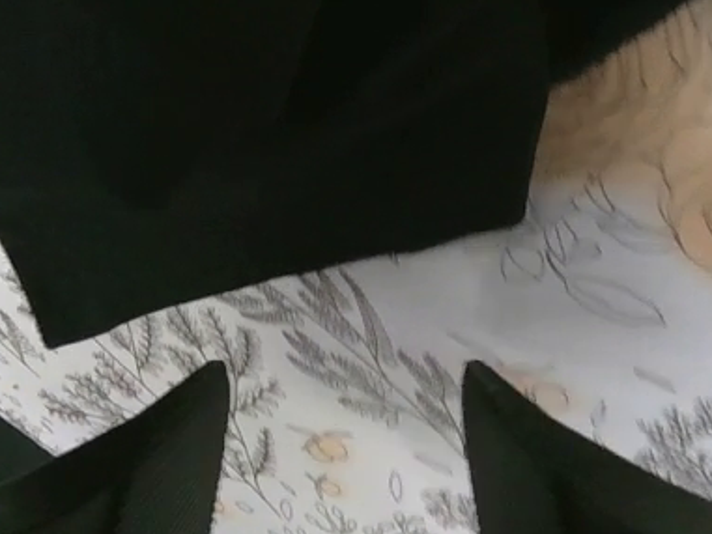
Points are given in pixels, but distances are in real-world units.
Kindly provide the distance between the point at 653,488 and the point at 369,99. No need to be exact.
They're about 7cm apart.
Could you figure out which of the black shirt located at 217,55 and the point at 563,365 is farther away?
The point at 563,365.
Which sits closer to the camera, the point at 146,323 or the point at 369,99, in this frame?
It looks like the point at 369,99 is nearer.
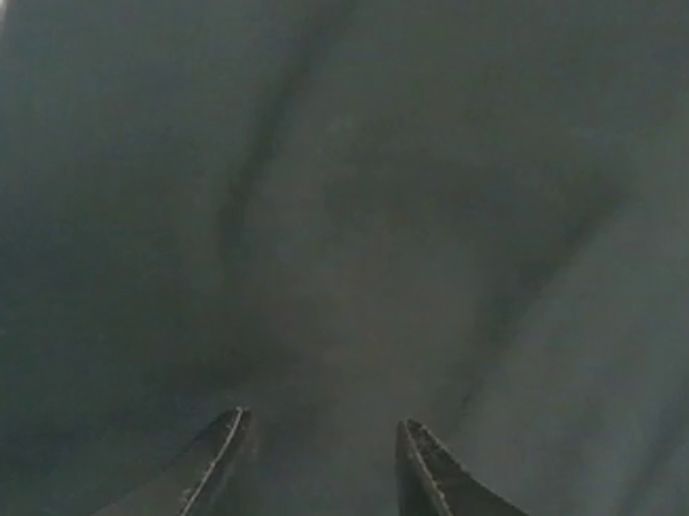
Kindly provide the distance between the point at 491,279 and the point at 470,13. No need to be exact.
They're about 6cm apart.
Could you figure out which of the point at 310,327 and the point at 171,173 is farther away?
The point at 310,327.
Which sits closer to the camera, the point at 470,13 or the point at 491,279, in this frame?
It looks like the point at 470,13 is nearer.
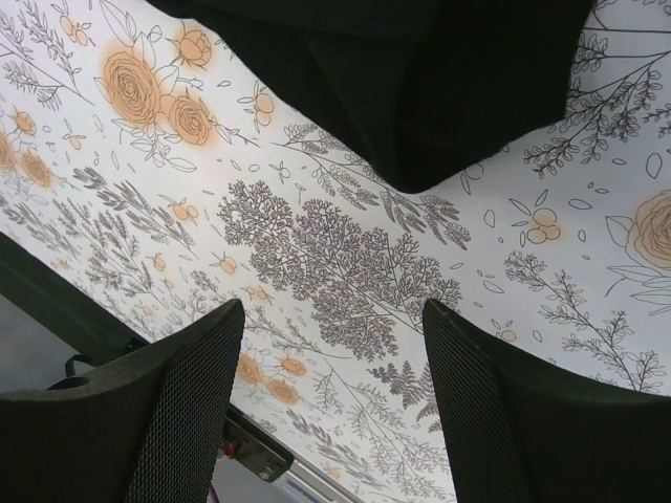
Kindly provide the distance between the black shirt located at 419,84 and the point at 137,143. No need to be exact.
They're about 18cm apart.
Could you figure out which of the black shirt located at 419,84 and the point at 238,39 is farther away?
The point at 238,39.
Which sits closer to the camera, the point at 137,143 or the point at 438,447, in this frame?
It looks like the point at 137,143 is nearer.
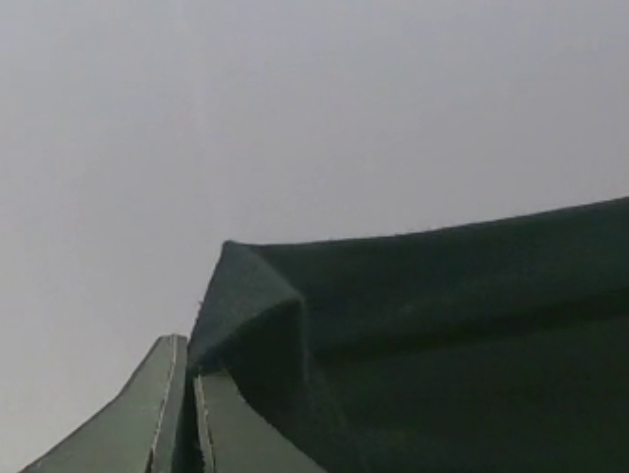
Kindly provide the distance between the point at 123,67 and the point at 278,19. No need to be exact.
They're about 13cm apart.
